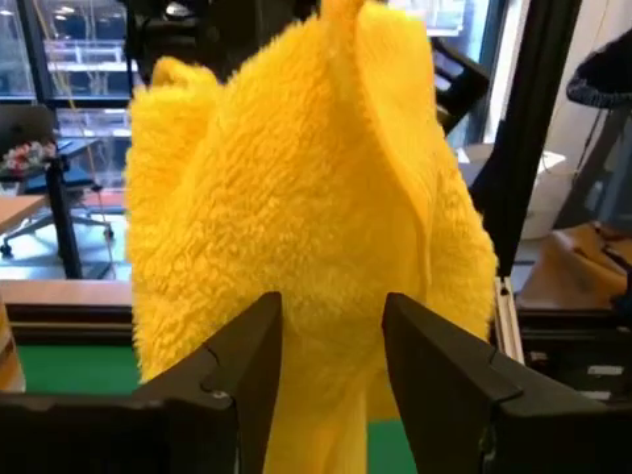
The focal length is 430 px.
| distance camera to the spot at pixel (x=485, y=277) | 12.9 cm |
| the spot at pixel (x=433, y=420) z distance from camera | 7.7 cm |
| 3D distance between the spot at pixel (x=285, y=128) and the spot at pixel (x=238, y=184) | 1.9 cm |
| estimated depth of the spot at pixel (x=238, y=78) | 11.5 cm |
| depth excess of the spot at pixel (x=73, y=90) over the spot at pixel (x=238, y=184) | 268.0 cm |
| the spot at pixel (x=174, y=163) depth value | 12.2 cm |
